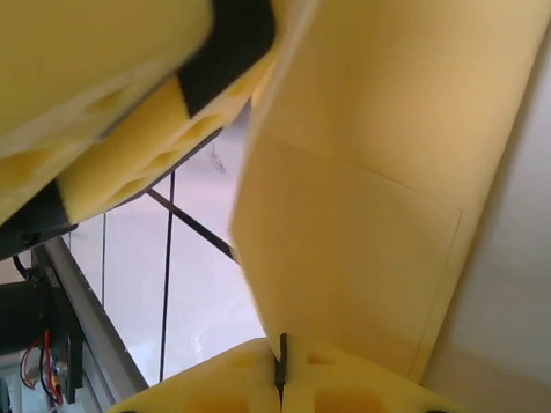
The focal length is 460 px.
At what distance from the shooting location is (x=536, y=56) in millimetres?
71

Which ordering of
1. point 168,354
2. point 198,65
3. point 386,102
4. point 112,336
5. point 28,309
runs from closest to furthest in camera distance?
point 198,65
point 386,102
point 168,354
point 112,336
point 28,309

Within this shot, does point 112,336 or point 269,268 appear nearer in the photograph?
point 269,268

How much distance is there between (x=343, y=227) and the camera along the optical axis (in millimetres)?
106

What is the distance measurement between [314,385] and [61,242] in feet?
1.315

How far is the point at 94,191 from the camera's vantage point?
3.60 inches

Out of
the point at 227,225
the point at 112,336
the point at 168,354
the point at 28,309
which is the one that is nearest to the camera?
the point at 227,225

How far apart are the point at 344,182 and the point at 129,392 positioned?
0.216 metres

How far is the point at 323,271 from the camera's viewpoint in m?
0.110

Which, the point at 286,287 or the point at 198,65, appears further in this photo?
the point at 286,287

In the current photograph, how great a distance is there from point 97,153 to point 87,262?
0.265 metres

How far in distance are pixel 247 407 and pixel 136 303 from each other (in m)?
0.188

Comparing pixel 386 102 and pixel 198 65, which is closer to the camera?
pixel 198 65

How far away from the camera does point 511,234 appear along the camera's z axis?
0.075 meters

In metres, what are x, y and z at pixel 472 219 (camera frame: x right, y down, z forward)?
(0.036, 0.002, 0.082)

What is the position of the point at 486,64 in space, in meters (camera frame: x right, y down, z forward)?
(0.036, -0.025, 0.078)

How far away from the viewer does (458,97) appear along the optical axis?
83mm

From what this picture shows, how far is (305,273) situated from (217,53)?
6.0cm

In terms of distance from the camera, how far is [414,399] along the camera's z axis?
0.066 m

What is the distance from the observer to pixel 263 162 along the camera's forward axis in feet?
0.376

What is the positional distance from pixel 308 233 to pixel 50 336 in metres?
0.373

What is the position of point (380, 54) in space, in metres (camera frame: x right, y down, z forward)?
(0.022, -0.031, 0.094)

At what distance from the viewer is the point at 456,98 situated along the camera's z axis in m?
0.083
